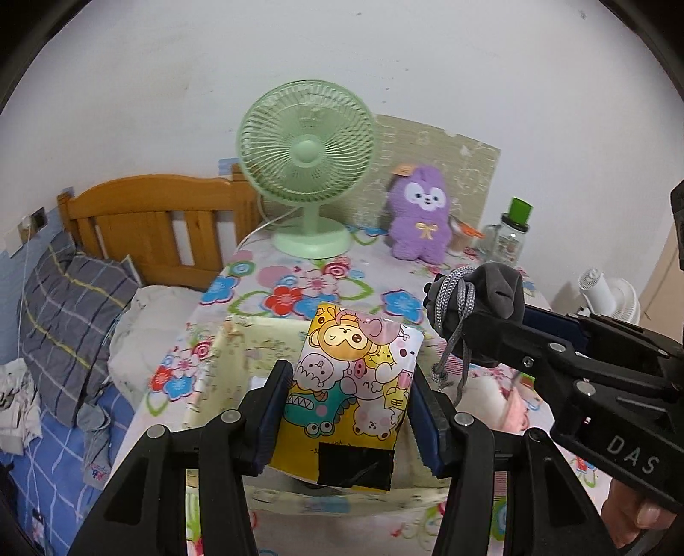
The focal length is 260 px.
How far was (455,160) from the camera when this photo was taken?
0.523m

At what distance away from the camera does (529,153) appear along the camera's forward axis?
472 millimetres

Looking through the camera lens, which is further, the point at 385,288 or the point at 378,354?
the point at 385,288

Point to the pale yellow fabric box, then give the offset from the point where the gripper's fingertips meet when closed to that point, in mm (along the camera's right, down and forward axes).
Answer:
[240, 342], offset (-100, 7, 104)

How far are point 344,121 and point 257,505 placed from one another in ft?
1.406

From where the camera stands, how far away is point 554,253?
25.09 inches

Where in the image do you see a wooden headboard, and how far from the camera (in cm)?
[158,223], 61.8 cm

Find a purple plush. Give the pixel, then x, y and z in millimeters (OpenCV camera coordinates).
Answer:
[421,214], at (156, -172, 502)

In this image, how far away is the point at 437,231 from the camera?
0.509 metres

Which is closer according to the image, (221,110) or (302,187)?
(302,187)

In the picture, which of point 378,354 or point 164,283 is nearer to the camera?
point 378,354

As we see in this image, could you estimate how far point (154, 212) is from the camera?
59.6 centimetres

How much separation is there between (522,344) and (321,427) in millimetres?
84

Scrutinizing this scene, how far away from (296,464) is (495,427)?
265 mm

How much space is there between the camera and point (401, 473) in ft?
0.634

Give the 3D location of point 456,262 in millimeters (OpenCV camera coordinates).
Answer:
(257, -83, 567)

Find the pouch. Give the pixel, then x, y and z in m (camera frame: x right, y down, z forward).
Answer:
[492, 295], at (0.067, -0.001, 0.107)

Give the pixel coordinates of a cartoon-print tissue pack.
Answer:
[355, 385]

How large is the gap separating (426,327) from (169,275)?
79.5cm

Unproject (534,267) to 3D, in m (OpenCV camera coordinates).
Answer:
(0.601, -0.101, 0.675)

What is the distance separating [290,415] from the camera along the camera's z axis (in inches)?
3.60

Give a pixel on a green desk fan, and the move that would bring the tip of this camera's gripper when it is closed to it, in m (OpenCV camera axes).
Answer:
(306,171), offset (-0.057, -0.224, 0.227)

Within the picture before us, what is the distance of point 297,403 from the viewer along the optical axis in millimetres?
93
